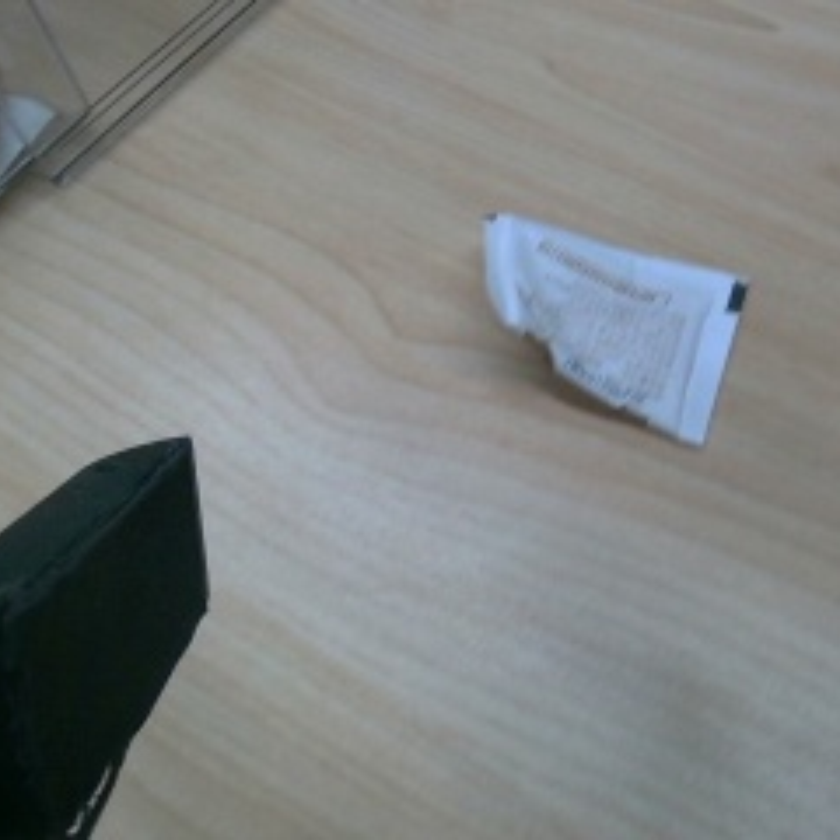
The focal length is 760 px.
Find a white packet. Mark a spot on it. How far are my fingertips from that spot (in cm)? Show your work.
Where the fingertips would meet: at (531, 463), depth ≈ 11.2 cm
White packet: at (628, 313), depth ≈ 18.3 cm
Ahead = object depth - fingertip depth = 18.3 - 11.2 = 7.1 cm
Right of the fingertips ≈ 2.9 cm
Down from the fingertips ≈ -3.2 cm
Distance = sqrt(ahead^2 + right^2 + down^2) = sqrt(7.1^2 + 2.9^2 + (-3.2)^2) = 8.3 cm
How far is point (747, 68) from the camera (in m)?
0.232
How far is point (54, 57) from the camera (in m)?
0.214
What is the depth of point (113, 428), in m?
0.181
